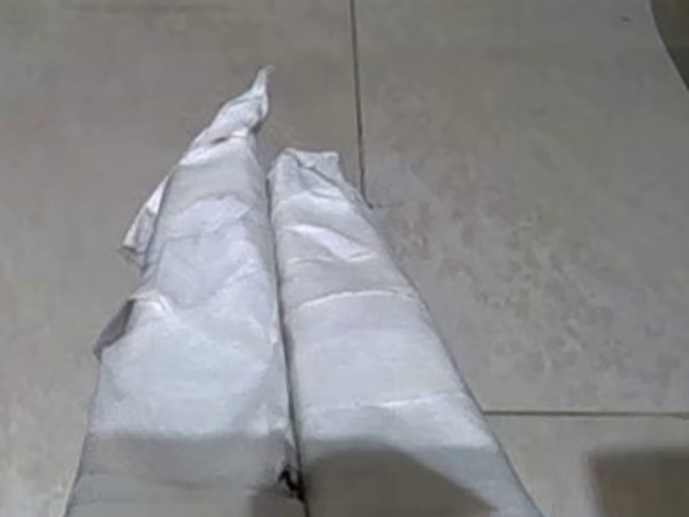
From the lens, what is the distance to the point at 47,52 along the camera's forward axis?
0.87 metres

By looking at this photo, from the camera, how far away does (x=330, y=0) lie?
92.4cm

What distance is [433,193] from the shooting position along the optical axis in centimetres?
86.2

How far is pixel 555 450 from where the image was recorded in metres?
0.79

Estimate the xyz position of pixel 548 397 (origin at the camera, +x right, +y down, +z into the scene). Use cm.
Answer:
(13.6, 9.5, 80.6)

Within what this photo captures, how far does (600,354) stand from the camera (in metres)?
0.82

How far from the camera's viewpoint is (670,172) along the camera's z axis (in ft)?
2.92

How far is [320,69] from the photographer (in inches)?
35.22

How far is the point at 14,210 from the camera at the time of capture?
815mm

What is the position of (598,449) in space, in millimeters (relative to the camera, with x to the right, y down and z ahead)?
(166, 128, 796)

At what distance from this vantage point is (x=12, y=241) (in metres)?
0.81
